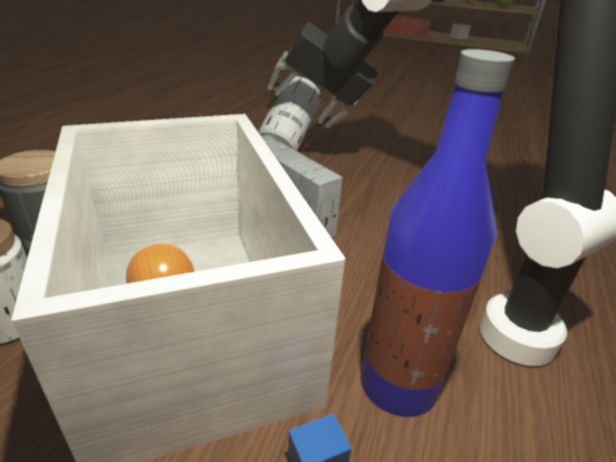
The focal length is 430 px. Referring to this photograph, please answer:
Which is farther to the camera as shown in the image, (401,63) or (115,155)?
(401,63)

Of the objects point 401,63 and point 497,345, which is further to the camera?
point 401,63

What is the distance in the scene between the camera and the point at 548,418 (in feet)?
1.306

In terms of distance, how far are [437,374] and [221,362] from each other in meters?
0.179

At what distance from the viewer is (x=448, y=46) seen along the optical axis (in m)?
1.869

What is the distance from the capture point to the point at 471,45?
1.900 metres

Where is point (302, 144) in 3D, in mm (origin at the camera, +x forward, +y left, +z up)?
(894, 11, 177)

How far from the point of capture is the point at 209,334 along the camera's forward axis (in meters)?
0.295

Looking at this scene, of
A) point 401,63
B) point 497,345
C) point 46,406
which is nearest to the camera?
point 46,406

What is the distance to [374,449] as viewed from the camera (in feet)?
1.197

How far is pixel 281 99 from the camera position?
76.3cm

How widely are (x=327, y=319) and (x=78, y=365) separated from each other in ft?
0.554

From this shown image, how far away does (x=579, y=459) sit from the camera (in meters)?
0.367

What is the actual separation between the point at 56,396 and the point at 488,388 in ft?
1.209

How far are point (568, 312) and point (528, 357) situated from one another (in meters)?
0.124

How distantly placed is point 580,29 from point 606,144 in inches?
3.64

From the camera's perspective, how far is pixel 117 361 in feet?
0.918

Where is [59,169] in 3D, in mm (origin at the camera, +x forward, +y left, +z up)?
(385, 220, 54)

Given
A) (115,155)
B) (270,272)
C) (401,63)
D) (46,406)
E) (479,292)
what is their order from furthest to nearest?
(401,63) → (479,292) → (115,155) → (46,406) → (270,272)

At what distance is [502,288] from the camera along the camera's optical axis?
54.8 cm

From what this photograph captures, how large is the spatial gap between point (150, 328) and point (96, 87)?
1.068 m

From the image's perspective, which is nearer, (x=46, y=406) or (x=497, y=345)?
(x=46, y=406)

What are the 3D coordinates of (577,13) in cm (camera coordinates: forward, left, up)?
(32.5, -20.1, 16.2)
